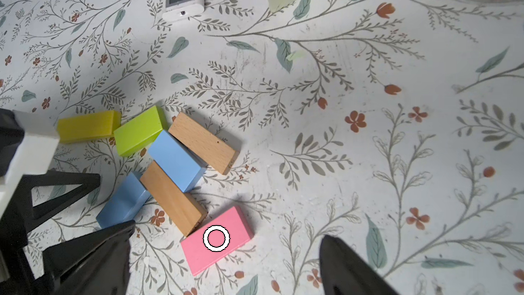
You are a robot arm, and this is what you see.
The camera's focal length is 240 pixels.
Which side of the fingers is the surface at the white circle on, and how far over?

0.01 m to the left.

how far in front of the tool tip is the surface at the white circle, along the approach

0.08 m.

